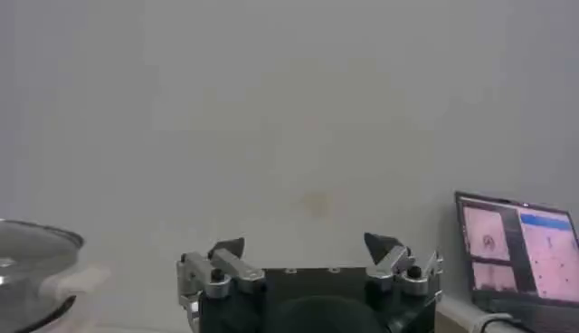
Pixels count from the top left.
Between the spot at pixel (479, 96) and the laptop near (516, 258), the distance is 40.8 centimetres.
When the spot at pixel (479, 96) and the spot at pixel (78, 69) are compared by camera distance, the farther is the spot at pixel (479, 96).
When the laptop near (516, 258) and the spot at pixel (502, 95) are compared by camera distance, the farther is the spot at pixel (502, 95).
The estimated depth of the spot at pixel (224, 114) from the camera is 67.4 centimetres.
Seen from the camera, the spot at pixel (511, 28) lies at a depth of 78.3 centimetres.
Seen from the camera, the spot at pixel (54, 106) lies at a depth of 63.0 centimetres.
